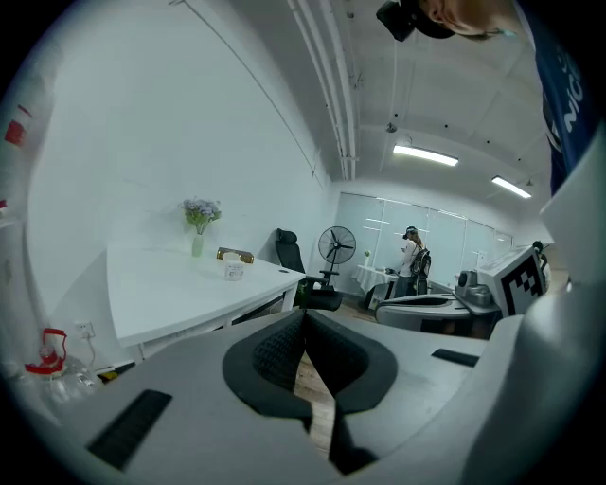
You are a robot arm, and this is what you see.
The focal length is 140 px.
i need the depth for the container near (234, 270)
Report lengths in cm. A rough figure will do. Around 53 cm.
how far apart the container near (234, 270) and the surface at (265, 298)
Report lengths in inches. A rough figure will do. Around 7 in.
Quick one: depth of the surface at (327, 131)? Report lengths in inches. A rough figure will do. Around 98 in.
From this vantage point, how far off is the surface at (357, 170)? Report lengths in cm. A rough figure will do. Around 342 cm.
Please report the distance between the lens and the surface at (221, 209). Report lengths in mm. Around 920 mm.
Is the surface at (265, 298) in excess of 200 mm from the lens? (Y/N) Y.
